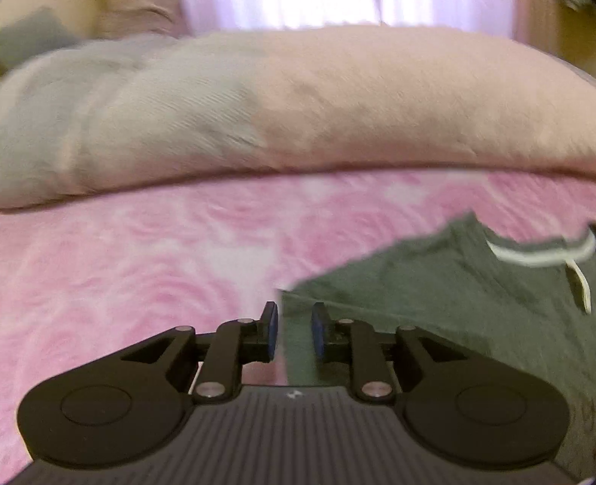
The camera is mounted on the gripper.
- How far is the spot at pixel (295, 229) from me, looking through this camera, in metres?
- About 0.23 m.
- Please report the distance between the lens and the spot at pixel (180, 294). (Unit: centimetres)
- About 19 cm.
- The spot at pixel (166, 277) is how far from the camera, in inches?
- Estimated at 8 in.
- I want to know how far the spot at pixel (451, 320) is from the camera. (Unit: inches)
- I'd say 6 in.
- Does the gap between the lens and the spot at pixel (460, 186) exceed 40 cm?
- No.
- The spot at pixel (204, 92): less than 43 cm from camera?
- Yes.
